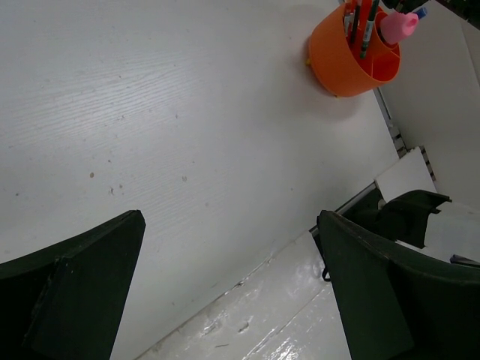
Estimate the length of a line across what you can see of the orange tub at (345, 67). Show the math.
Real size ≈ 11.7 cm
Opposite edges: (309, 65), (380, 36)
Size in the image = √((380 − 309)² + (65 − 36)²) = 77 px
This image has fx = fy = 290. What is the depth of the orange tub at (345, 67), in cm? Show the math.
Depth = focal length × real size ÷ size in the image = 290 × 11.7 ÷ 77 = 44.1 cm
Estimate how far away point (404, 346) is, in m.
0.075
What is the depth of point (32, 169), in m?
0.299
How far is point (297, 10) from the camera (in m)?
0.530
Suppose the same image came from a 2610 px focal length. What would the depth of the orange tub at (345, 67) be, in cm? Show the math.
Depth = focal length × real size ÷ size in the image = 2610 × 11.7 ÷ 77 = 396.6 cm
